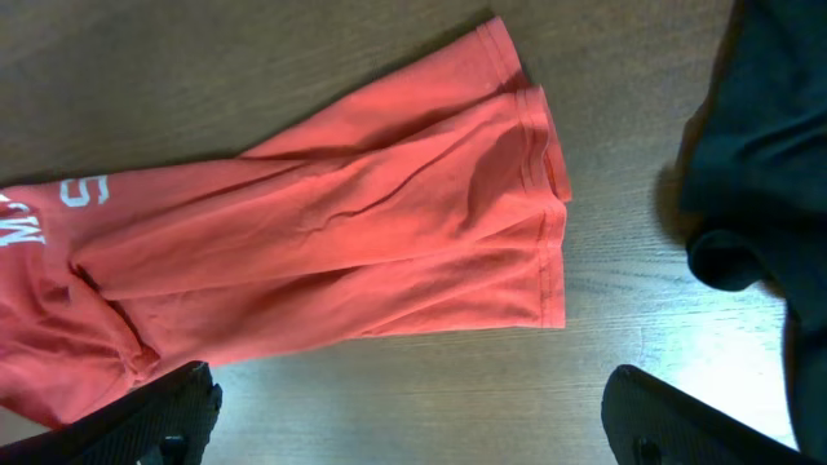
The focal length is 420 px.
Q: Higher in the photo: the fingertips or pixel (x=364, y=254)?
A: pixel (x=364, y=254)
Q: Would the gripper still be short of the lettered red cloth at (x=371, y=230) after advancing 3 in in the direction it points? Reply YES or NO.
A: YES
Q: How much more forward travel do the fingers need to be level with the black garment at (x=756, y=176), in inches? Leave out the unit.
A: 5.9
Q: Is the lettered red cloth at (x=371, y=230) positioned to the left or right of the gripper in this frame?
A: left
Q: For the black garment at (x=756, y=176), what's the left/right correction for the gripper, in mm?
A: right: 189
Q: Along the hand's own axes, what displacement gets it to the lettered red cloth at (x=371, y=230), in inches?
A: left: 1.1, down: 1.8, forward: 7.2
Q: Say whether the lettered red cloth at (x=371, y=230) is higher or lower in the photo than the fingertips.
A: higher
